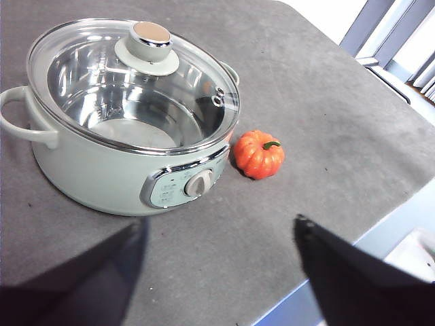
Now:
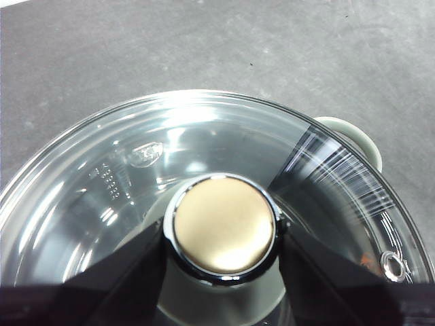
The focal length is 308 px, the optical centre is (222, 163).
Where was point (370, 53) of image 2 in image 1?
[271, 73]
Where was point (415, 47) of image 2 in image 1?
[301, 78]
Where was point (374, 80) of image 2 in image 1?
[269, 87]
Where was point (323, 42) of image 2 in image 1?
[243, 60]
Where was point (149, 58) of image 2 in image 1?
hidden
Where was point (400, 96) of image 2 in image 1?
[282, 98]
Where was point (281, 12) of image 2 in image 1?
[220, 39]
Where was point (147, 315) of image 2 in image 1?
on the gripper
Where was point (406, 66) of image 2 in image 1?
[291, 85]
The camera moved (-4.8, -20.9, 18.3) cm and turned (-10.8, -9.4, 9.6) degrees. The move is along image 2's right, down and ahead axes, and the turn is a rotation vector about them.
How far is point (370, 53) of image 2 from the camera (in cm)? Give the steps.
Match in image 1: (271, 73)
Lens distortion: small
Without the rotation = (271, 73) rotated by (10.8, 9.4, -9.6) degrees = (308, -12)
Disparity in y = -12 - 53 = -65 px
Pixels from centre = -12 - 163 = -175 px
Depth = (focal length · move down - pixels from centre · move ahead) / disparity = (308 · (-20.9) - (-175) · 18.3) / (-65) = (-6437.2 - (-3202.5)) / (-65) = -3234.7 / (-65) = 49.8 cm
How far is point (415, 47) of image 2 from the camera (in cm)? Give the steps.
Match in image 1: (301, 78)
Lens distortion: small
Without the rotation = (301, 78) rotated by (10.8, 9.4, -9.6) degrees = (344, -15)
Disparity in x = 344 - 415 = -71 px
Pixels from centre = 344 - 222 = 122 px
Depth = (focal length · move right - pixels from centre · move ahead) / disparity = (308 · (-4.8) - 122 · 18.3) / (-71) = (-1478.4 - 2232.6) / (-71) = -3711 / (-71) = 52.3 cm
